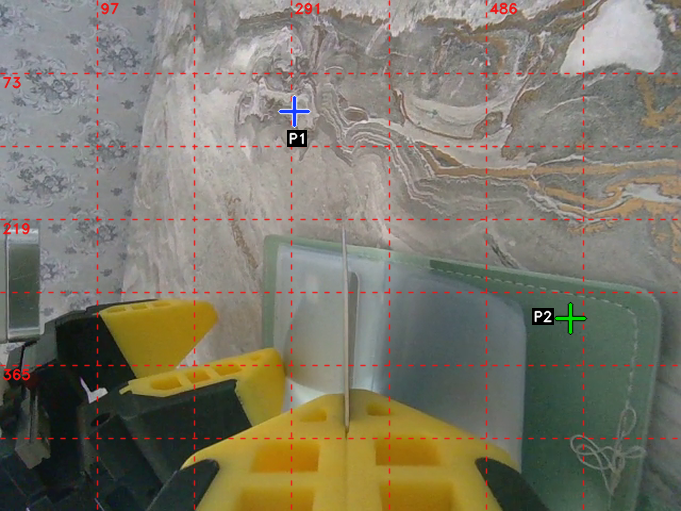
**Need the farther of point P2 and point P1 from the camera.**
point P1

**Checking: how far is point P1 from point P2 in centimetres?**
approx. 16 centimeters

